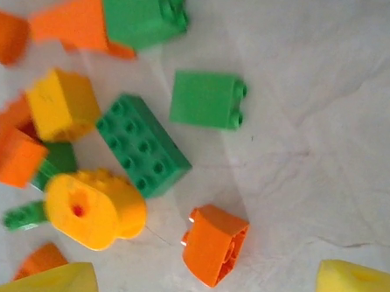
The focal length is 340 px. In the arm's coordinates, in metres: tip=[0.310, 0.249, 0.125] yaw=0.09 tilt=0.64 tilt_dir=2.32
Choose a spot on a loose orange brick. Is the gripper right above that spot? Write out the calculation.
Loose orange brick: at (214, 244)
Going straight down, the gripper lands at: (285, 217)
Error right in the image ~ -0.032 m
Error up in the image ~ -0.012 m
Image right, in the arm's axes = (cos(yaw), sin(yaw)) = (cos(0.09), sin(0.09)) = (0.996, 0.090)
Image up, in the arm's axes = (-sin(yaw), cos(yaw)) = (-0.090, 0.996)
Move = error right * image right + error up * image up = -0.032 * (0.996, 0.090) + (-0.012) * (-0.090, 0.996) = (-0.031, -0.015) m
Target = tip + move = (0.310, 0.249) + (-0.031, -0.015) = (0.279, 0.234) m
Length of the move = sqrt((-0.031)**2 + (-0.015)**2) = 0.034 m
Lined up (within 0.02 m)? 0.034 >= 0.02, so no
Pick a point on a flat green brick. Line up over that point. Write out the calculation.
Flat green brick: at (143, 144)
Going straight down, the gripper lands at: (285, 217)
Error right in the image ~ -0.081 m
Error up in the image ~ 0.042 m
Image right, in the arm's axes = (cos(yaw), sin(yaw)) = (cos(0.09), sin(0.09)) = (0.996, 0.090)
Image up, in the arm's axes = (-sin(yaw), cos(yaw)) = (-0.090, 0.996)
Move = error right * image right + error up * image up = -0.081 * (0.996, 0.090) + 0.042 * (-0.090, 0.996) = (-0.084, 0.035) m
Target = tip + move = (0.310, 0.249) + (-0.084, 0.035) = (0.226, 0.284) m
Length of the move = sqrt((-0.084)**2 + 0.035**2) = 0.091 m
Lined up before moving (within 0.02 m)? 0.091 >= 0.02, so no
